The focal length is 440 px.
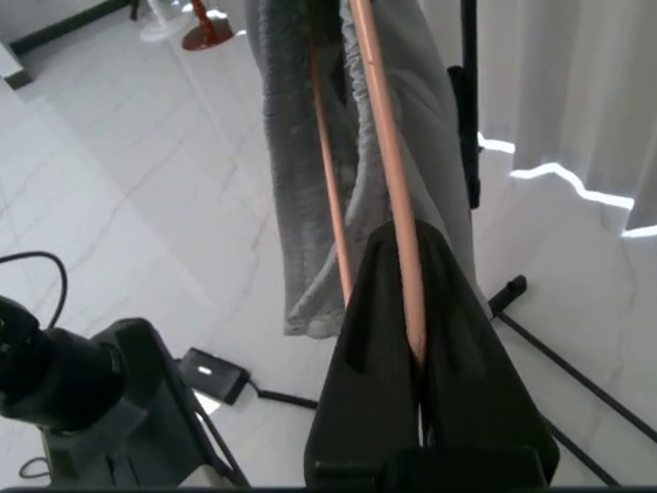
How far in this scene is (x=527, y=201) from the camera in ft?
4.558

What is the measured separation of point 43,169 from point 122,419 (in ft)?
7.322

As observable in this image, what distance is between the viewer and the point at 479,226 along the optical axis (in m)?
1.390

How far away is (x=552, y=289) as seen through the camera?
1.191 m

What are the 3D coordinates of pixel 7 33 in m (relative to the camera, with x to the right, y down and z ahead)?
(-2.173, -1.446, 3.143)

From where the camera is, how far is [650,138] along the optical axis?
1107 mm

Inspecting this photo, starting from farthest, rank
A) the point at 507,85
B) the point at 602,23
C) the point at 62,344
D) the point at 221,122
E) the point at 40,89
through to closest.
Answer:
the point at 40,89 > the point at 221,122 > the point at 507,85 > the point at 602,23 > the point at 62,344

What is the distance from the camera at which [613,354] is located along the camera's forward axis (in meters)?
1.039

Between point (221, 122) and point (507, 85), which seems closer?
point (507, 85)

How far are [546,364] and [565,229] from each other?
446 mm

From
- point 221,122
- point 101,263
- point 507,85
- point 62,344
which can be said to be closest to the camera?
point 62,344

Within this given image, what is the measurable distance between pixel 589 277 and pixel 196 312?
46.09 inches

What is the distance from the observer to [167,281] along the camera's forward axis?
1541mm

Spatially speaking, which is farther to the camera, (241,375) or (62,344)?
(241,375)

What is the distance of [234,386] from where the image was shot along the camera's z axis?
117.8 cm

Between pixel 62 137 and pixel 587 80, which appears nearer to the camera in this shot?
pixel 587 80

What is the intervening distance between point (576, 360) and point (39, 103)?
3.129 meters

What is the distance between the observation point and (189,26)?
2890 millimetres

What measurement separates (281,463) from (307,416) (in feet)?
0.398

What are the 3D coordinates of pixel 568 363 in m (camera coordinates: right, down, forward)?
(0.600, 0.294, 1.057)

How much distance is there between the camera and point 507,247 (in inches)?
51.91

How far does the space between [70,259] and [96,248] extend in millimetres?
109

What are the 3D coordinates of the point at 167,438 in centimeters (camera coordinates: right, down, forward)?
(-15.0, 18.0, 42.3)
